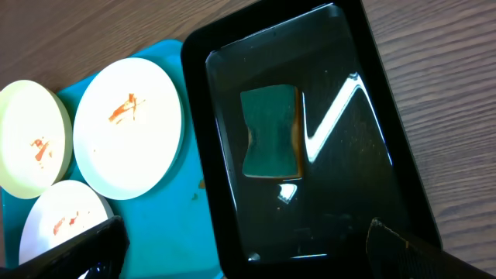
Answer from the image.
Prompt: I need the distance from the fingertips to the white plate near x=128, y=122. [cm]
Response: 30.9 centimetres

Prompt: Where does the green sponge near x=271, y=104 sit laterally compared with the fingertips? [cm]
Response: right 2.5 centimetres

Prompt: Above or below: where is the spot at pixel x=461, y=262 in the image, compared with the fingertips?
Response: below

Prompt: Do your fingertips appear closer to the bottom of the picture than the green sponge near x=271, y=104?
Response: yes

